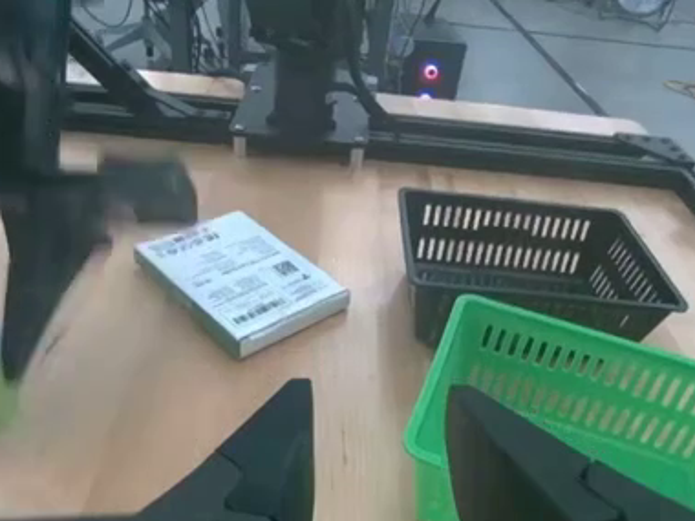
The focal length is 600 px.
Q1. Please say distance from gripper finger tip until the green basket at (681, 421).
a) 245 mm b) 117 mm
A1. a)

